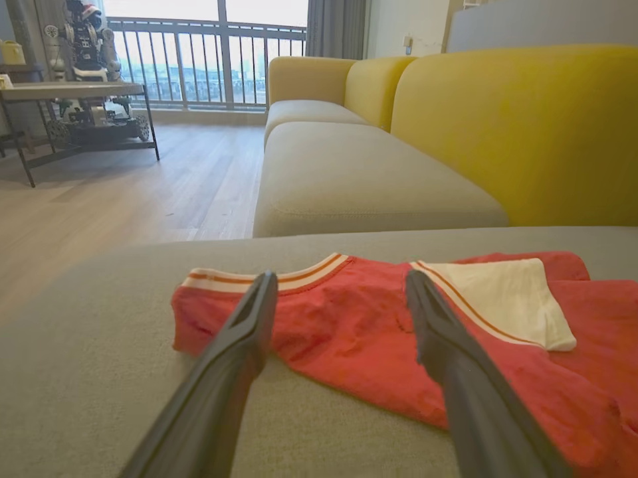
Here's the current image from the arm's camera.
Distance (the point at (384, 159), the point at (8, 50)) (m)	2.882
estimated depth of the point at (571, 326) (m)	0.270
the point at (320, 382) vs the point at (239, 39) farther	point at (239, 39)
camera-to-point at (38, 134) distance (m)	2.301
